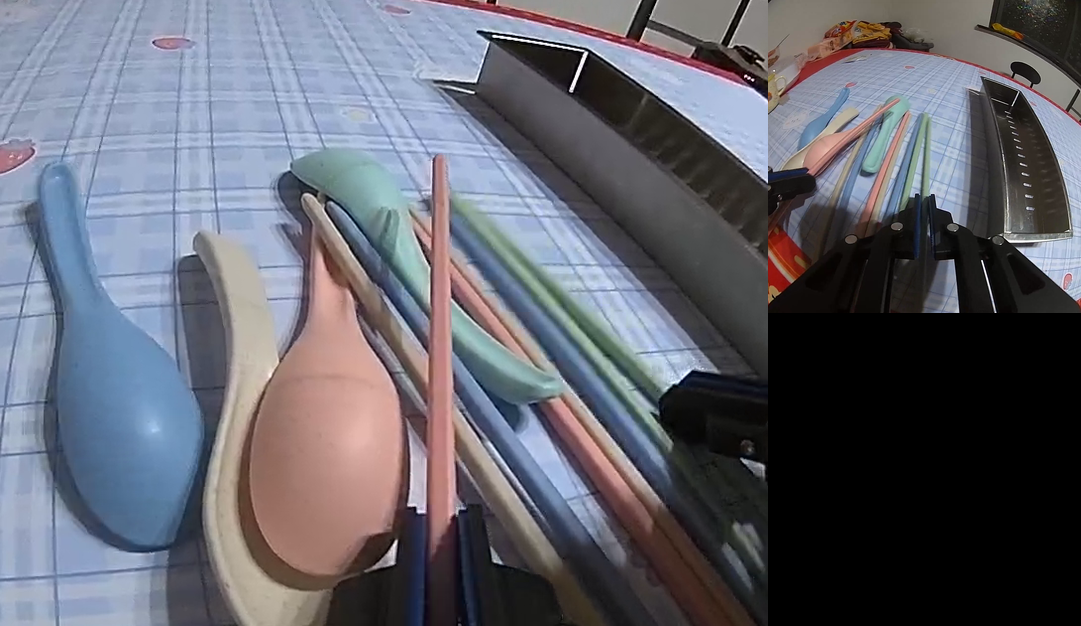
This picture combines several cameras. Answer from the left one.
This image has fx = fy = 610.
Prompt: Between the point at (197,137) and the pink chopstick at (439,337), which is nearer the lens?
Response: pink chopstick at (439,337)

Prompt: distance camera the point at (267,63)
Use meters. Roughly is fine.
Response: 0.35

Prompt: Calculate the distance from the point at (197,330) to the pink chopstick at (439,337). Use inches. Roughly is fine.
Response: 3

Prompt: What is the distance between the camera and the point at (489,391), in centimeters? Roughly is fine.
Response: 17

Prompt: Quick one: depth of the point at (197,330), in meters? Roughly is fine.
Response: 0.18

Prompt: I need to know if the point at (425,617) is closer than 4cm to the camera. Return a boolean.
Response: False

